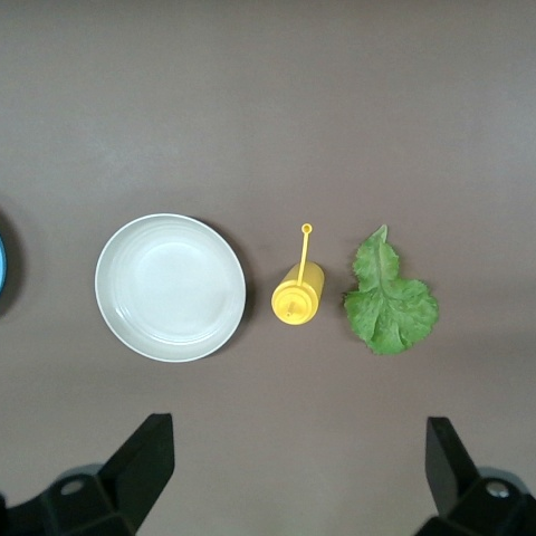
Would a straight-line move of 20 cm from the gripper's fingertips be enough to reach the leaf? nope
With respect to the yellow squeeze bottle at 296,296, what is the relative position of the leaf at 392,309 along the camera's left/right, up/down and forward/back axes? right 11.5 cm, down 2.7 cm and forward 14.3 cm
